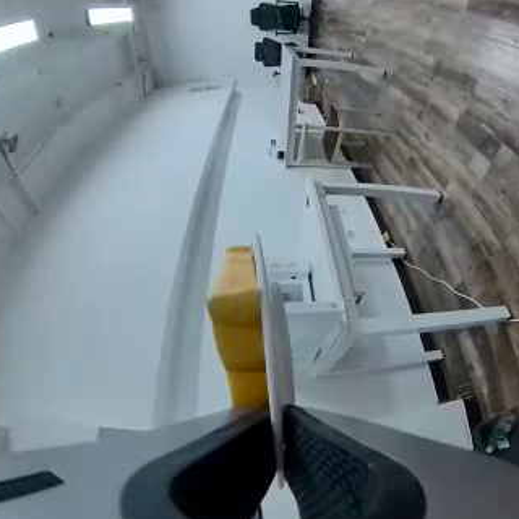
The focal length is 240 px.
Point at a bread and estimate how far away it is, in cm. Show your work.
Pixel: (235, 328)
Opposite edges: (212, 330), (261, 326)
Span in the image = sqrt((261 - 212)^2 + (330 - 326)^2) = 49 px
Real span ≈ 2.0 cm
Distance from the camera = focal length * real span / span in the image = 240 * 2.0 / 49 = 9.8 cm
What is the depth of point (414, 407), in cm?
106.4
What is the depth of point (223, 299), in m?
0.095
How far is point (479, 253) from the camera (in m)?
0.964
